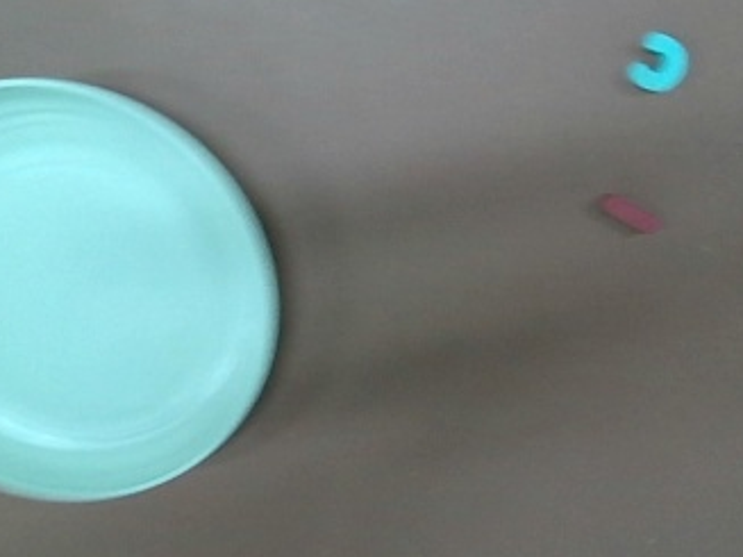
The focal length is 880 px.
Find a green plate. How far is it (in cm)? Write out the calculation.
Location: (48, 276)
Edges: (49, 80), (49, 499)
Apparent span = 499 - 80 = 419 px
Physical span: about 19.7 cm
Depth = focal length * physical span / apparent span = 880 * 19.7 / 419 = 41.4 cm
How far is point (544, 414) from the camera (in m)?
0.449
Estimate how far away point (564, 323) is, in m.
0.435
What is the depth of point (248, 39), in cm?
39.0
